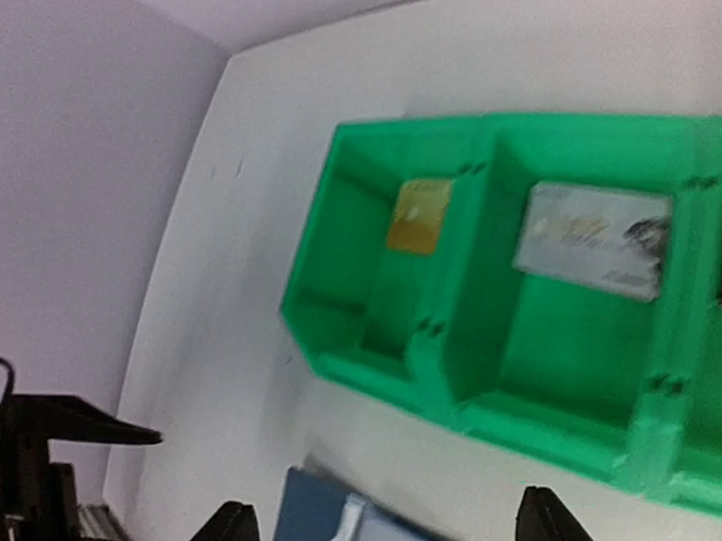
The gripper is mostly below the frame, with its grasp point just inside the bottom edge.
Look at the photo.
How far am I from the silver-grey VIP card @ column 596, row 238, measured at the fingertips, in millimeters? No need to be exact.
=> 219 mm.
